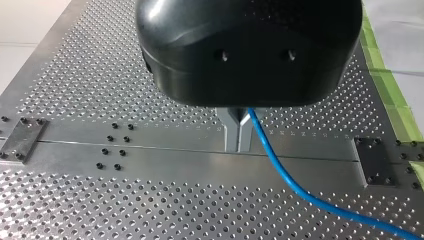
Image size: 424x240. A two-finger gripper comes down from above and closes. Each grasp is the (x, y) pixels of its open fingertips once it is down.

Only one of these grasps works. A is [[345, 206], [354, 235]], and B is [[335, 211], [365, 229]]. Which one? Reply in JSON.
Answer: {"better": "A", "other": "finger_hits_object"}

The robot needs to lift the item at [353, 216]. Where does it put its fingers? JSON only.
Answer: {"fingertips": [[342, 205], [351, 234]]}

